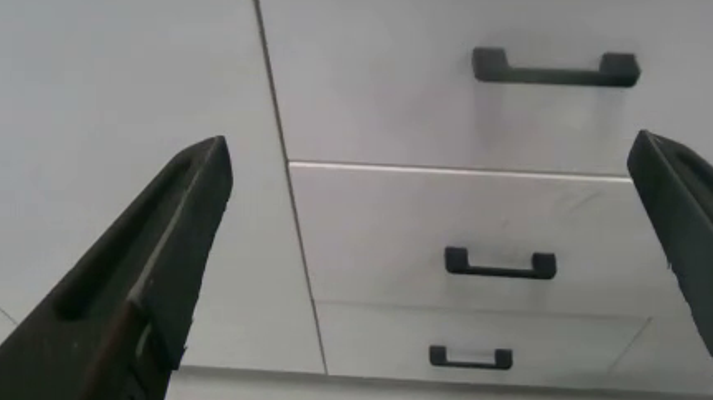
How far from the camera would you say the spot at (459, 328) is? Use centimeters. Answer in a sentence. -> The distance from the camera to the spot at (459, 328) is 65.4 centimeters.
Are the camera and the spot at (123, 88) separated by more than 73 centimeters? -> no
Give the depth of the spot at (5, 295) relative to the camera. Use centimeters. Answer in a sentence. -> The estimated depth of the spot at (5, 295) from the camera is 67.9 centimeters.
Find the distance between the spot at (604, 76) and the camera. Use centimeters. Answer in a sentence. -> The spot at (604, 76) lies at roughly 32.7 centimeters from the camera.
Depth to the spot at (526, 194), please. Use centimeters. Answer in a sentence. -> Relative to the camera, the spot at (526, 194) sits at a depth of 44.7 centimeters.
